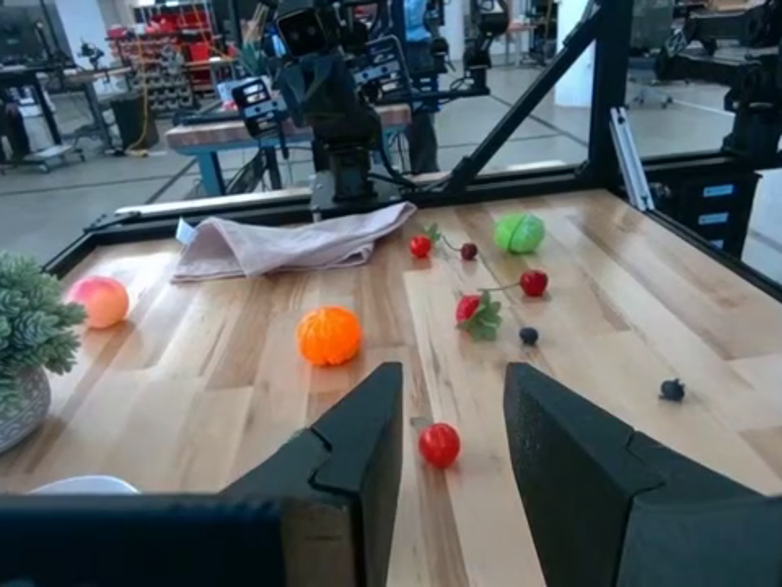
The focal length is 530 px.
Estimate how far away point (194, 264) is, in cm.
61.2
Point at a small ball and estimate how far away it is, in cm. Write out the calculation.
Pixel: (520, 227)
Edge pixels: (494, 233), (544, 233)
Span in pixels = 544 − 494 = 50 px
Real span ≈ 5.5 cm
Distance from the camera = focal length × real span / span in pixels = 530 × 5.5 / 50 = 58.3 cm
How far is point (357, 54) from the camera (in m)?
0.571
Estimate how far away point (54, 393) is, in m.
0.417
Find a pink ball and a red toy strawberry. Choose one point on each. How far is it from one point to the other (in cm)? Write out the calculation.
Pink ball: pixel (96, 292), depth ≈ 49.3 cm
Red toy strawberry: pixel (478, 315), depth ≈ 43.8 cm
Gap across the image ≈ 35.2 cm
Depth gap = 49.3 − 43.8 = 5.5 cm
Distance = √(gap across the image² + depth gap²) = √(35.2² + 5.5²) = 35.6 cm
